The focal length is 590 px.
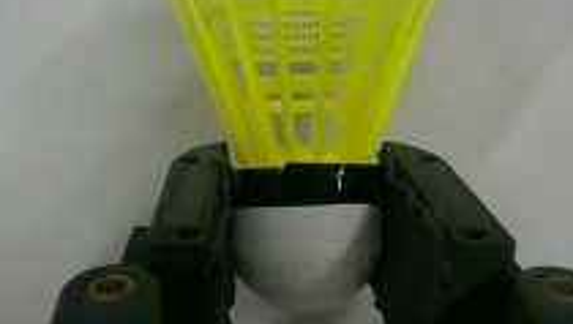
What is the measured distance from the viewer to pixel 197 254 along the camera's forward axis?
72 millimetres

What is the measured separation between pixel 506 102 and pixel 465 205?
0.066 meters

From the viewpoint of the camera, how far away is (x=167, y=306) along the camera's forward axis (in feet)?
0.243

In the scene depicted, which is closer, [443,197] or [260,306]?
[443,197]

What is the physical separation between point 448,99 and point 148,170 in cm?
7.1

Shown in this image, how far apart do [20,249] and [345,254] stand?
8.1 centimetres

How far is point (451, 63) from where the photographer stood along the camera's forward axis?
0.467 feet

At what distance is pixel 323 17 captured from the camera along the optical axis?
0.277 ft

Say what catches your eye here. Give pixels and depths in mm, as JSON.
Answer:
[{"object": "yellow shuttlecock", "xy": [304, 12], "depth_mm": 84}]

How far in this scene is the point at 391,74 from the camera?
3.55 inches

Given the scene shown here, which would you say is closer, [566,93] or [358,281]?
[358,281]

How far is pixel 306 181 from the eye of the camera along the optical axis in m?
0.090

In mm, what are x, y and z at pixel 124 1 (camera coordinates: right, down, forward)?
(-42, -42, 151)

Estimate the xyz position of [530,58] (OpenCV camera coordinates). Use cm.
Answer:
(5.7, -2.4, 14.2)

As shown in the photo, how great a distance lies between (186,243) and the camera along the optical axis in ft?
0.237

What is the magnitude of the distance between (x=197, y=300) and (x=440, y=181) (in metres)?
0.040

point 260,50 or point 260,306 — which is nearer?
point 260,50

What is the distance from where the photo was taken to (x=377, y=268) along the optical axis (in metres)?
0.097
